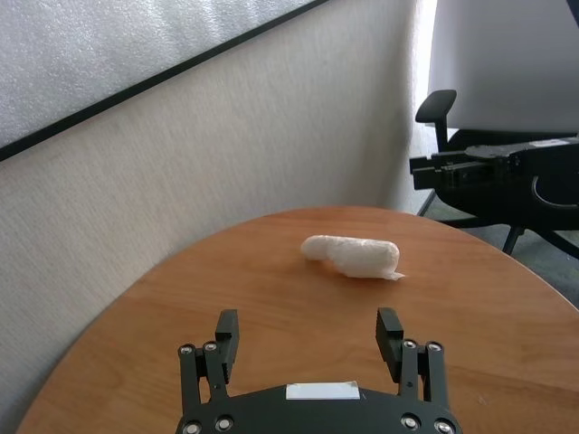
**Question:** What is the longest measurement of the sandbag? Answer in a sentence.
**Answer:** It comes to about 13 centimetres.

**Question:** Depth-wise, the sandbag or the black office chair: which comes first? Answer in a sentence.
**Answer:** The sandbag is the nearer one.

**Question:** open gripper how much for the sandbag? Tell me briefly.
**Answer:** Maybe 5 centimetres.

